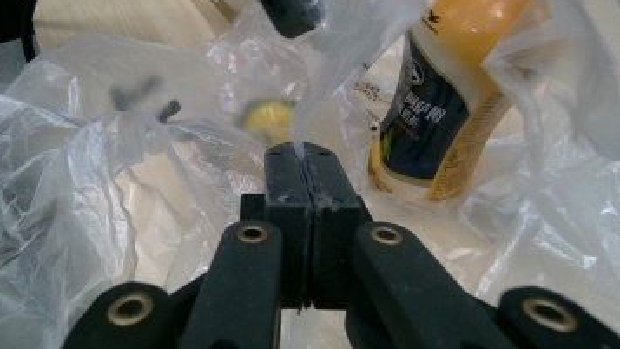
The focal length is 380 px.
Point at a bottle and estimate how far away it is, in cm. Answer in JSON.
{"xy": [448, 108], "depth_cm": 16.9}
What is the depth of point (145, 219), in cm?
23.6
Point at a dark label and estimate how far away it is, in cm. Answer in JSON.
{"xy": [426, 117], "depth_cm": 18.0}
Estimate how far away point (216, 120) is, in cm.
28.0
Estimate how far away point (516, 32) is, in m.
0.135
